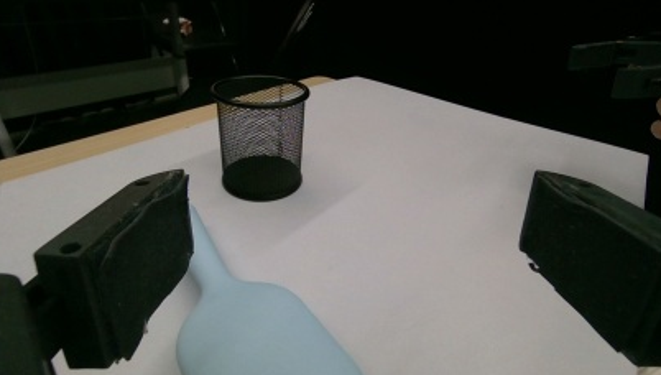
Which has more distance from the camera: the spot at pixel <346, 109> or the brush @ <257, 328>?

the spot at pixel <346, 109>

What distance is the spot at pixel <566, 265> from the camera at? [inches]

3.1 in

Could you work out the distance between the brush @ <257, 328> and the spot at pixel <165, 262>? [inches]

4.9 in

